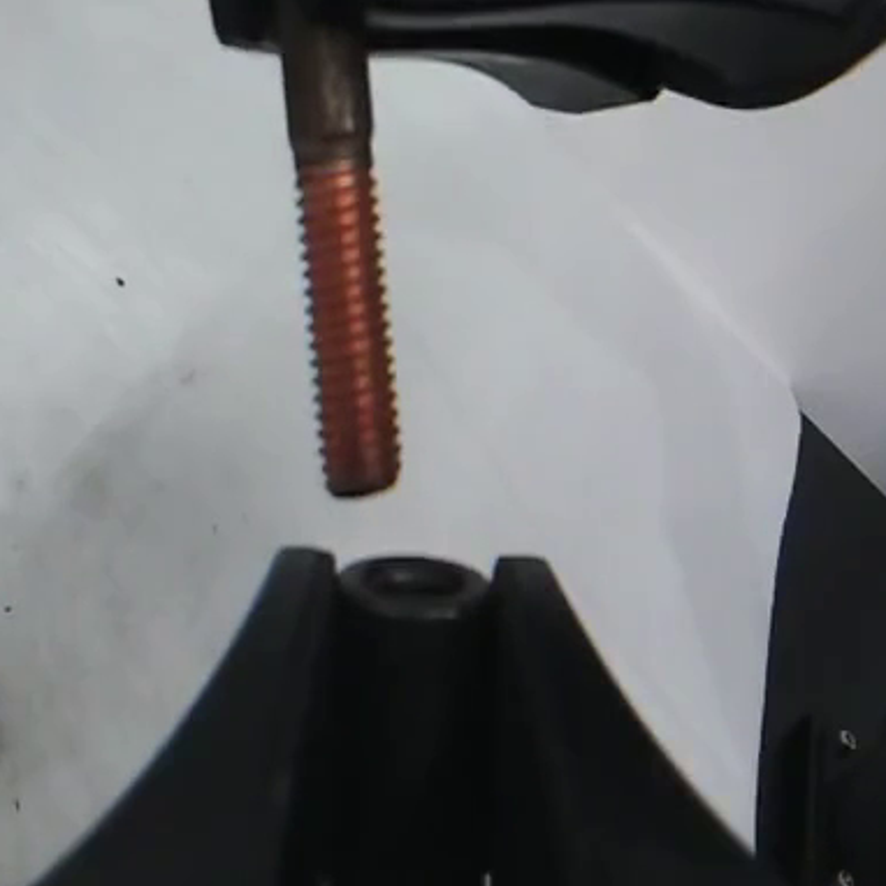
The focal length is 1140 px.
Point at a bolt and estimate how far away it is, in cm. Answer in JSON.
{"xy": [353, 328], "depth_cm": 10.4}
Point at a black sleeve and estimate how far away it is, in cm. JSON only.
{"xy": [416, 592], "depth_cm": 10.7}
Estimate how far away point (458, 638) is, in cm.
10.2
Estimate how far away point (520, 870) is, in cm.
9.4
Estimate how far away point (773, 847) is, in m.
0.386
